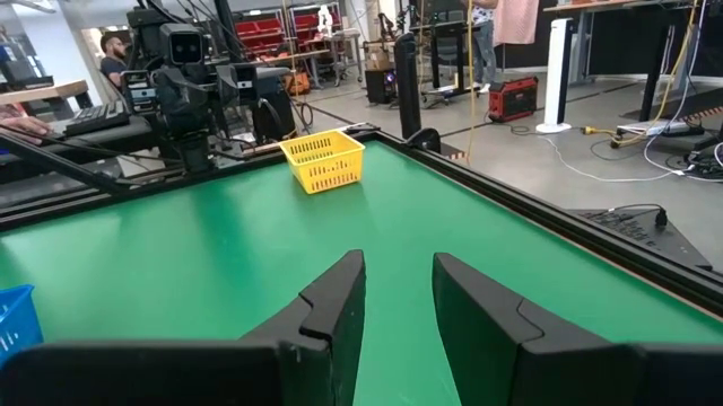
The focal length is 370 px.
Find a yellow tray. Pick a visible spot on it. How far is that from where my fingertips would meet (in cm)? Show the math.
Where the fingertips would meet: pixel (401, 267), depth ≈ 10.9 cm
Yellow tray: pixel (332, 162), depth ≈ 56.8 cm
Forward = object depth - fingertip depth = 56.8 - 10.9 = 45.9 cm
Right of the fingertips ≈ -6.1 cm
Down from the fingertips ≈ -8.4 cm
Distance = √(forward² + right² + down²) = √(45.9² + (-6.1)² + (-8.4)²) = 47.1 cm
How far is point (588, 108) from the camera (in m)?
2.98
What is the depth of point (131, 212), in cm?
60.0
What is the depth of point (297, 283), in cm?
38.3
